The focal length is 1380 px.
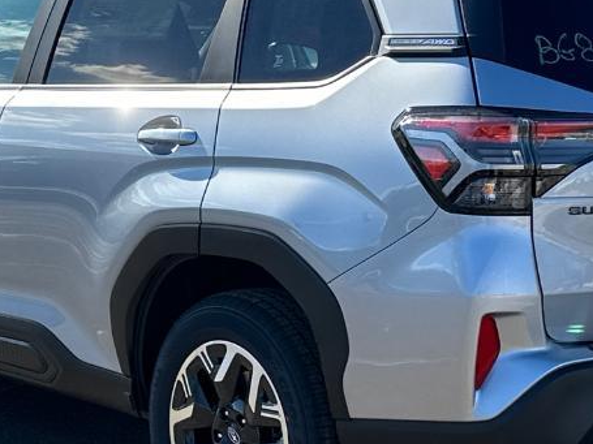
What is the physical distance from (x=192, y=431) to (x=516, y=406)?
3.46 feet

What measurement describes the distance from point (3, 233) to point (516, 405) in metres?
1.86

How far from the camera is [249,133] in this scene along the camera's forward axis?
3494mm

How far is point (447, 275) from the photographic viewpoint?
120 inches

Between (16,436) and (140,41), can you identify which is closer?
(140,41)

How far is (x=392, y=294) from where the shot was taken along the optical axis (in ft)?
10.3

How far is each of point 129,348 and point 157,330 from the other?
9 centimetres

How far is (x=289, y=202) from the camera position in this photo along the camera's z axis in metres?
3.34

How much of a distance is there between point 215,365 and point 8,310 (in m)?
0.93

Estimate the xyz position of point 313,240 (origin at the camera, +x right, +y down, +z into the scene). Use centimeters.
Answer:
(4, 4, 328)

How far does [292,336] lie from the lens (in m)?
3.42

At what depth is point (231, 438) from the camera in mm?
3633

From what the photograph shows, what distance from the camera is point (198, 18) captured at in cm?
384

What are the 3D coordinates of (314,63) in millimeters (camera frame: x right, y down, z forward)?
(46, -402, 3477)

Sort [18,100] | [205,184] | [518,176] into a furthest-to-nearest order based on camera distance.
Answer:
[18,100]
[205,184]
[518,176]

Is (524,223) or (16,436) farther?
(16,436)

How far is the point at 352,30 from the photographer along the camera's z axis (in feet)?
11.2

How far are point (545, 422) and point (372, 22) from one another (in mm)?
1046

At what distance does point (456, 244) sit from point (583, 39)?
0.59 m

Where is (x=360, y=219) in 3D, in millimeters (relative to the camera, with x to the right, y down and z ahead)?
(149, -6, 3206)

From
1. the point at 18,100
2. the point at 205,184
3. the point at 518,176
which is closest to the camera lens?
the point at 518,176

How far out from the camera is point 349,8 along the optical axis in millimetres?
3432

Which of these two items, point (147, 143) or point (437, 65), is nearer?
point (437, 65)
